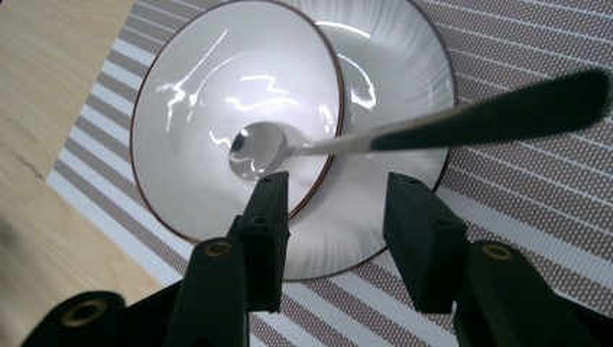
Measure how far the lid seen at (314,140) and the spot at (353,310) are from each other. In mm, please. not visible
